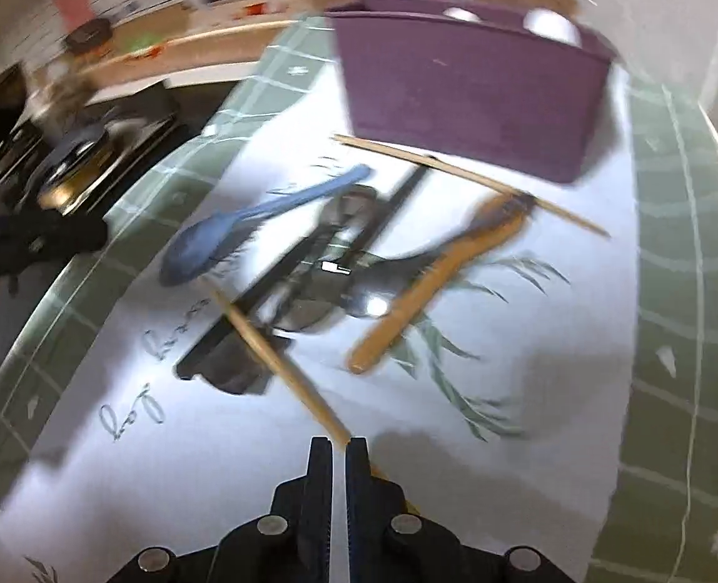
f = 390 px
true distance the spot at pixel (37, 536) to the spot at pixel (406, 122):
364 mm.
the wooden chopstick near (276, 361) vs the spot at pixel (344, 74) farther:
The spot at pixel (344, 74).
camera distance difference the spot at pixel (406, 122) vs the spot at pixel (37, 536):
129 mm.
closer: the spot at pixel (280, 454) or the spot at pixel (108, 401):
The spot at pixel (280, 454).
